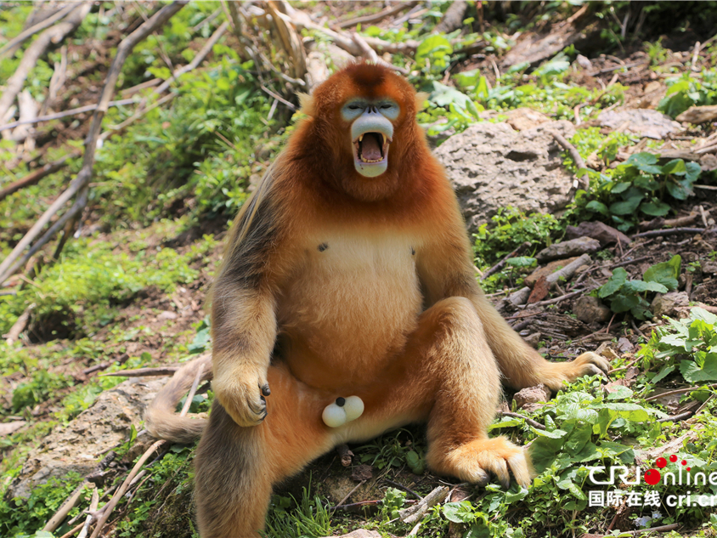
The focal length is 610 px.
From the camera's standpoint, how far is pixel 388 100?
2888 mm

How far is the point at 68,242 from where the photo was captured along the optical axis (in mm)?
6798

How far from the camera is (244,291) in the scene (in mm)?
2896

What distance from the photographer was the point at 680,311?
10.7 feet

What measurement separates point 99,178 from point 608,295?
20.0 ft

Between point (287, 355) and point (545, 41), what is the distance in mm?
4795

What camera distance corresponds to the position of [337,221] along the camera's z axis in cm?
296

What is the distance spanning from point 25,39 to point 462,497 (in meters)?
9.68

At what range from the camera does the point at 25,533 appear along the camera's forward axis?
3.65 m

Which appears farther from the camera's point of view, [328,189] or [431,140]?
[431,140]

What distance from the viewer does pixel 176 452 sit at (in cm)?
365

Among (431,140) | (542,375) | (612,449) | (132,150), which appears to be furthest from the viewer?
(132,150)

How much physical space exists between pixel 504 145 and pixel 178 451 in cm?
322

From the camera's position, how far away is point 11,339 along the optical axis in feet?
19.2

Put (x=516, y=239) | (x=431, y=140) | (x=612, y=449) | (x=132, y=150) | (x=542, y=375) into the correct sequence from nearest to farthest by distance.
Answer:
(x=612, y=449), (x=542, y=375), (x=516, y=239), (x=431, y=140), (x=132, y=150)

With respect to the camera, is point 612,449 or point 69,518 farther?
point 69,518

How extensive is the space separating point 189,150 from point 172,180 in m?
0.41

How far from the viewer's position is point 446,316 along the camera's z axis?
9.99 feet

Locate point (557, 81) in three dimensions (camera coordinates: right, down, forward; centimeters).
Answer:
(189, -178, 576)

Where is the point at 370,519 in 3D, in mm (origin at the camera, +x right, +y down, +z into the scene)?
(57, 1145, 2800)

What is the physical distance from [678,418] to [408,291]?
1367 millimetres

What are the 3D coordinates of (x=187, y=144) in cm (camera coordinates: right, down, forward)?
(-189, -138, 684)

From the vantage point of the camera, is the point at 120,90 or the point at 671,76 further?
the point at 120,90
